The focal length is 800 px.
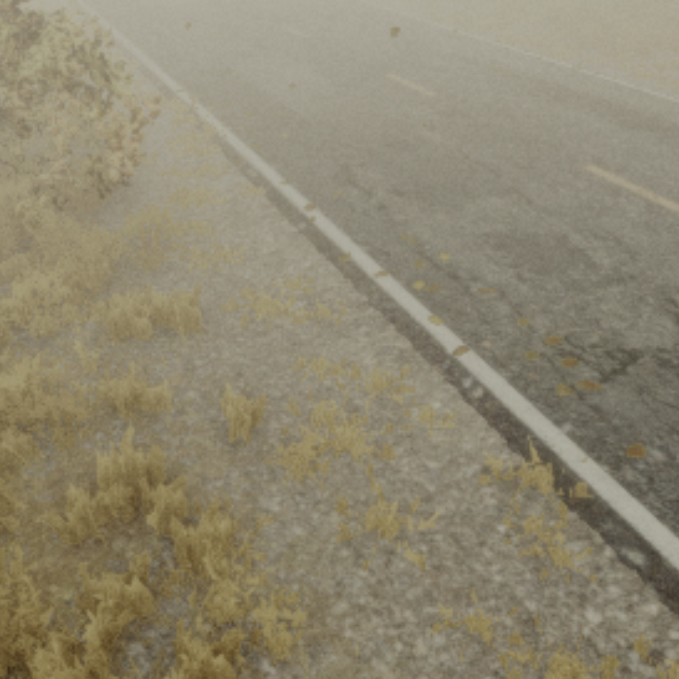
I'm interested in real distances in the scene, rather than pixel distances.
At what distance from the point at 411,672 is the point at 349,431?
187 cm

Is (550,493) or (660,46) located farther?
(660,46)

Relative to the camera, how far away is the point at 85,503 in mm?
5156

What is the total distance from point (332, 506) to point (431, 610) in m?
0.93

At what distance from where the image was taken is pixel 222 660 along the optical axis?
434cm

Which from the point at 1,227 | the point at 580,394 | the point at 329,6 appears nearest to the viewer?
the point at 580,394

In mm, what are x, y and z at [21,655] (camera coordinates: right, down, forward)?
(-1799, 1724, 4600)

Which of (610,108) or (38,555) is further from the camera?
(610,108)

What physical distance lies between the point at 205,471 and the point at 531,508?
2.19 metres

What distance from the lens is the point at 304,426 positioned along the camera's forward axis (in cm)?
629

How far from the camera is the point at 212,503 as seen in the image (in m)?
5.19

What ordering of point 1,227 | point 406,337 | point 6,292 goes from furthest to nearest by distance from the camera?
point 1,227
point 6,292
point 406,337

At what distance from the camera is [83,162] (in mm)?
9866

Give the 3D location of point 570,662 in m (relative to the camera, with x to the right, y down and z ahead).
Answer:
(1.15, 1.61, 4.73)

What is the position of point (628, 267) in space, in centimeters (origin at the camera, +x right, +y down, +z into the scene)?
(270, -76, 810)

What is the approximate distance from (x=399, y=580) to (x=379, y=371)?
1.83m

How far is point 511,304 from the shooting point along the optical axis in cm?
754

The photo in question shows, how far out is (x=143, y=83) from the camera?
14167 millimetres

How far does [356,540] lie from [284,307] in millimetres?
2819

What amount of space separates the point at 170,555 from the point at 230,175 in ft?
20.6

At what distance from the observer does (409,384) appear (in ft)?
22.2

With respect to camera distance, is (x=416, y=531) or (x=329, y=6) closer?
(x=416, y=531)

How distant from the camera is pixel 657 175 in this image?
399 inches
